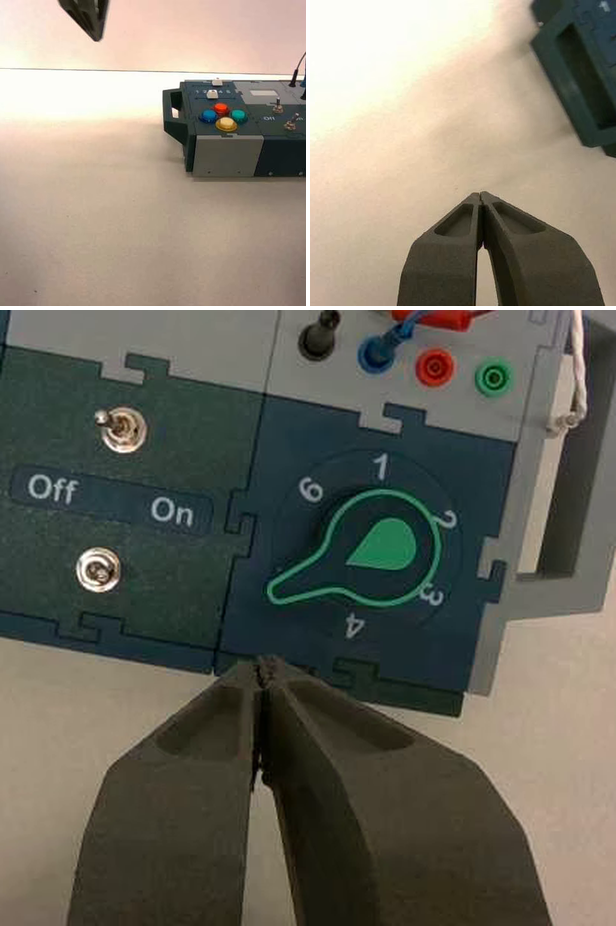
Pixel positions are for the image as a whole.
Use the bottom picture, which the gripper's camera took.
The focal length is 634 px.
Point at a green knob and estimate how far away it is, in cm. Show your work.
Position in the image: (353, 555)
Edge pixels: (352, 599), (354, 497)
Size in the image = √((354 - 352)² + (599 - 497)²) = 102 px
True size ≈ 3.7 cm
Depth = focal length · true size / size in the image = 634 · 3.7 / 102 = 23.0 cm
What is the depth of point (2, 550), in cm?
23.7
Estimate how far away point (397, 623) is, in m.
0.237
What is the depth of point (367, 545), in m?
0.227
